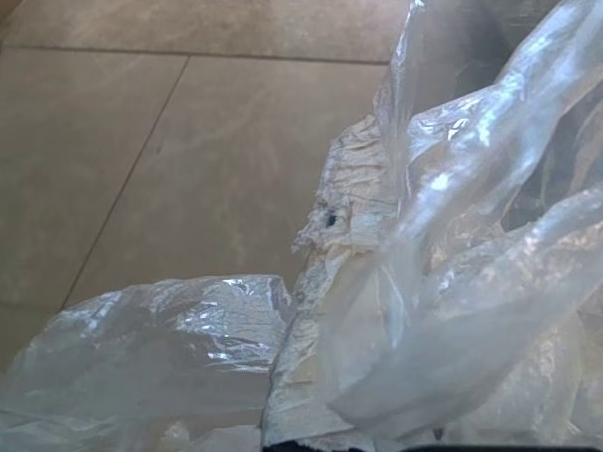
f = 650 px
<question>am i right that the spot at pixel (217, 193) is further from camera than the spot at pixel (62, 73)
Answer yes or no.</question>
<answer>no</answer>
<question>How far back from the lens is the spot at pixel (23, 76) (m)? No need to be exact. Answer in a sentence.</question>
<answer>I'd estimate 1.3 m.</answer>
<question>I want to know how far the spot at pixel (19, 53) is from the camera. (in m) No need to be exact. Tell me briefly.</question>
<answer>About 1.4 m.</answer>
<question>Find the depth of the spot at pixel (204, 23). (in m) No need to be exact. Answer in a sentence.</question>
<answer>The depth is 1.4 m.</answer>
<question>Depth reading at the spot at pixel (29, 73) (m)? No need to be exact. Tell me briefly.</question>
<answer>About 1.3 m.</answer>
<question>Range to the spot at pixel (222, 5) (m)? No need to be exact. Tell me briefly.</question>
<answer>1.4 m.</answer>
